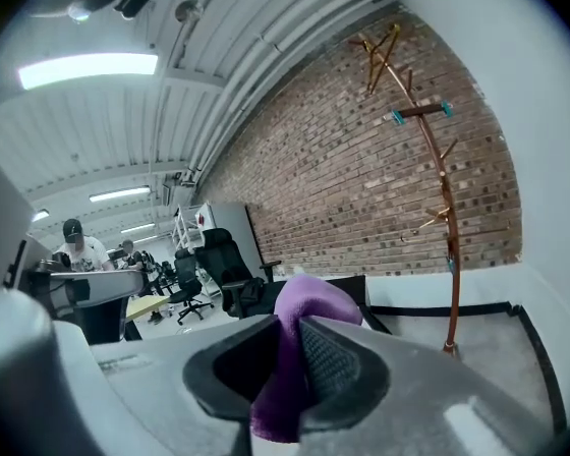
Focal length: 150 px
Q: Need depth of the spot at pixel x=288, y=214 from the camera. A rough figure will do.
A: 1.7 metres
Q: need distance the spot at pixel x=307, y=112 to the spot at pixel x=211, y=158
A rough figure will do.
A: 1.8 metres
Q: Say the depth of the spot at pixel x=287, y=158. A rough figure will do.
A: 1.5 metres
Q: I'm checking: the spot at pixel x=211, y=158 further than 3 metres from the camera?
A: no
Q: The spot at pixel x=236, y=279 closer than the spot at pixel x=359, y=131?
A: no
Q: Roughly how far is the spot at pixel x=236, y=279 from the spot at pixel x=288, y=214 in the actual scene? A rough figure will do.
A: 0.8 metres
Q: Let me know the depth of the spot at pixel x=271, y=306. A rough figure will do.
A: 1.0 metres
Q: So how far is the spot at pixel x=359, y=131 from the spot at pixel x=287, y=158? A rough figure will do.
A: 0.7 metres
